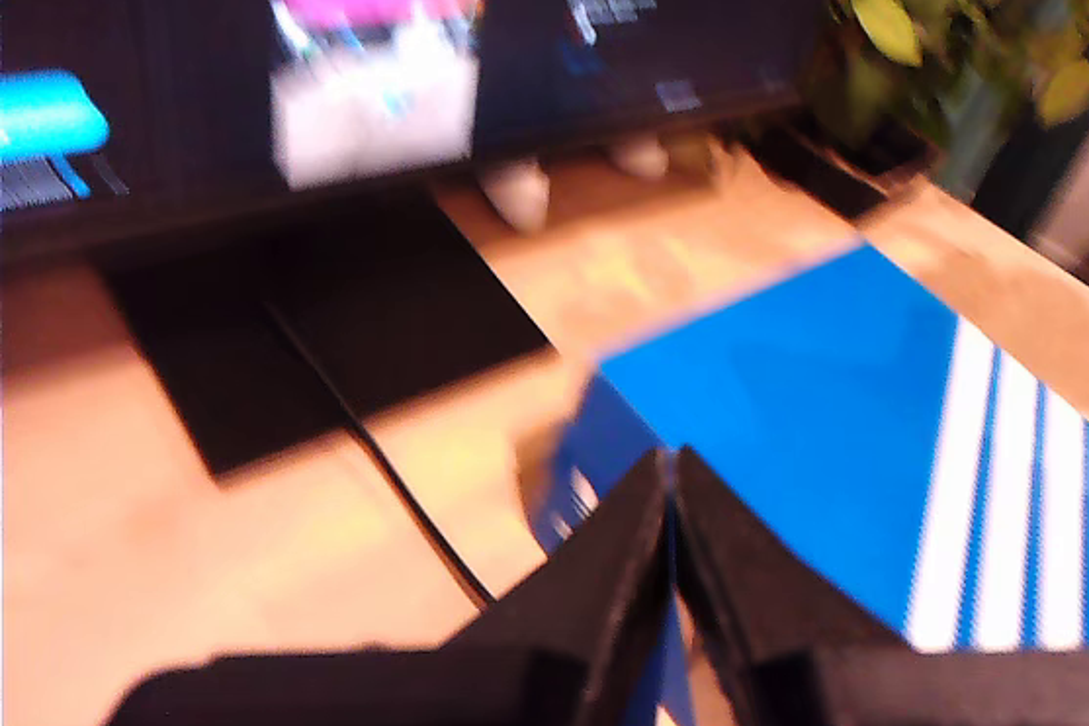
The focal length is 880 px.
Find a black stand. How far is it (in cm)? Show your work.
Pixel: (388, 298)
Endpoints: (155, 368), (468, 244)
Size in pixels = √((468 − 155)² + (368 − 244)²) = 337 px
Real size ≈ 18.3 cm
Depth = focal length × real size ÷ size in pixels = 880 × 18.3 ÷ 337 = 47.8 cm
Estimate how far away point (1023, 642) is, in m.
0.31
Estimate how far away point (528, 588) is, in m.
0.09
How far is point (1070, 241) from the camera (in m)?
2.71
